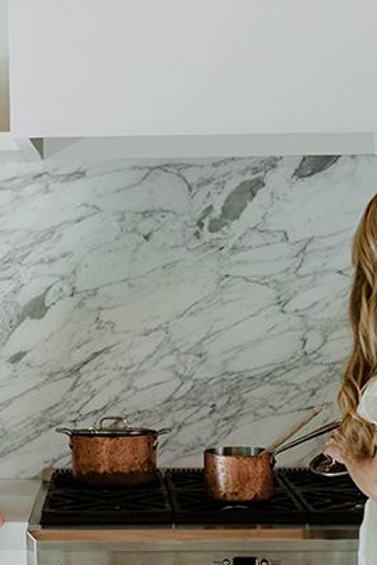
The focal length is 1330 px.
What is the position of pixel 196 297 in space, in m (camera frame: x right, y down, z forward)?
(0.02, 0.04, 3.41)

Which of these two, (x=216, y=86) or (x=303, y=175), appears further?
(x=303, y=175)

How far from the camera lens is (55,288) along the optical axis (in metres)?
3.39

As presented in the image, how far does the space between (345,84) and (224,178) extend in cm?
61

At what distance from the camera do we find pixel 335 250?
11.3 ft

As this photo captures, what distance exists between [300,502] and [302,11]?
40.7 inches

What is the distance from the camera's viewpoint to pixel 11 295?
11.1 feet

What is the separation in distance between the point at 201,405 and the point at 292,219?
52 cm

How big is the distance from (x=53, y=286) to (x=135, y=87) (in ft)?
2.33

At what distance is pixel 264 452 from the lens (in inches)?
113

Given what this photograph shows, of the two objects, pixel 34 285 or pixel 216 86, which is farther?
pixel 34 285

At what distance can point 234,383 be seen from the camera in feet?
11.2

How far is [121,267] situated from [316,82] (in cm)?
78

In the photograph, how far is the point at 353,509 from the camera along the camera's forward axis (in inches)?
109

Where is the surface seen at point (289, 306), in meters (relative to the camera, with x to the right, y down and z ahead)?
(0.26, 0.06, 3.42)

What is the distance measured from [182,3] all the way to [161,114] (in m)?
0.23

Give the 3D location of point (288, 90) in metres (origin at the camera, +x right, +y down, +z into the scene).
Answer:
(0.21, -0.40, 2.89)

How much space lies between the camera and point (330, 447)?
2.62 meters

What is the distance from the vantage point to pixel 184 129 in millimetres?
2875

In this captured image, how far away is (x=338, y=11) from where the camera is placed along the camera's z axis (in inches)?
114
